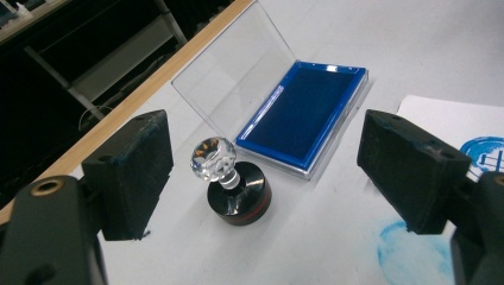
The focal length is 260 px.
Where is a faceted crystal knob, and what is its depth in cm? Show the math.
Location: (214, 153)
Edge pixels: (210, 180), (227, 140)
Size in pixels = sqrt((227 - 210)^2 + (180 - 140)^2) = 43 px
Real size ≈ 3.1 cm
Distance from the camera = focal length * real size / size in pixels = 260 * 3.1 / 43 = 18.7 cm
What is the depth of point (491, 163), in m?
0.186
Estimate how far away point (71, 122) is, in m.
1.472
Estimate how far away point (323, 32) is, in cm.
36.1
